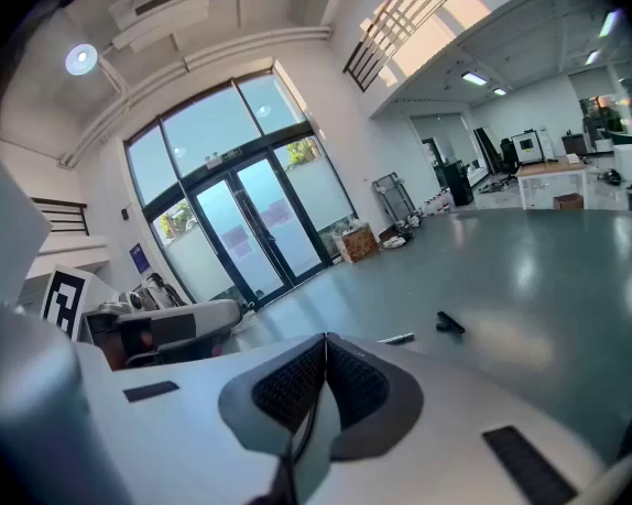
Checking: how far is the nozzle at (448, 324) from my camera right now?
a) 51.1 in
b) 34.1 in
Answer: b)
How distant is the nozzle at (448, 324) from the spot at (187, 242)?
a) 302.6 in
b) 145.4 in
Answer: b)
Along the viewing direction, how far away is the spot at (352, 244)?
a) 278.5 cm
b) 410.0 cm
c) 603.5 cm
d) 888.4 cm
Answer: a)
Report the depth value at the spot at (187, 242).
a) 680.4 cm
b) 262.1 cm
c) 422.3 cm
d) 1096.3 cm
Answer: b)
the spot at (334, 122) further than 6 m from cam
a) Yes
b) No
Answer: b)
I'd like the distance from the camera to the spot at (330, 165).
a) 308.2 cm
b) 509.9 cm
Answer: a)
